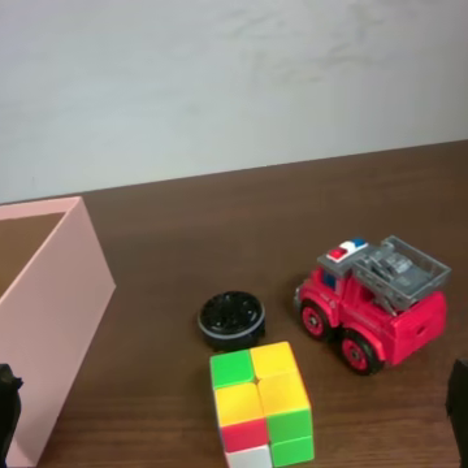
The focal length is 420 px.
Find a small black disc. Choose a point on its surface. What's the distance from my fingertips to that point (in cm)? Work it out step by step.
Where the fingertips would meet: pixel (220, 387), depth ≈ 9.5 cm
Small black disc: pixel (234, 319), depth ≈ 33.2 cm
Forward = object depth − fingertip depth = 33.2 − 9.5 = 23.7 cm
Right of the fingertips ≈ 1.1 cm
Down from the fingertips ≈ 3.3 cm
Straight-line distance = √(forward² + right² + down²) = √(23.7² + 1.1² + 3.3²) = 24.0 cm
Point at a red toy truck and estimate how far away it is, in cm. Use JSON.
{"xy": [373, 306], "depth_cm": 27.5}
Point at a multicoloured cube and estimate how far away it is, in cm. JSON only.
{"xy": [261, 406], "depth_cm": 22.6}
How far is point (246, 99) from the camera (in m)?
0.59
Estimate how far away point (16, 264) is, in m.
0.41
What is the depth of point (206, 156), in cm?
63.3
